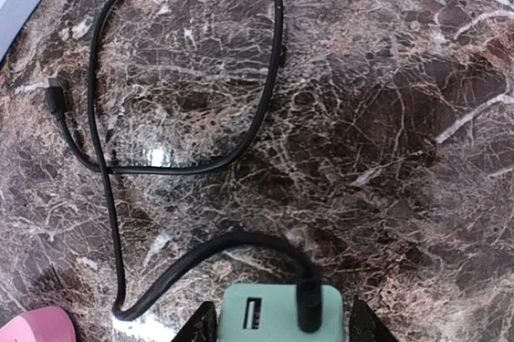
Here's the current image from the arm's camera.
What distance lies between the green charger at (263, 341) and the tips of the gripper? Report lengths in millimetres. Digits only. 13
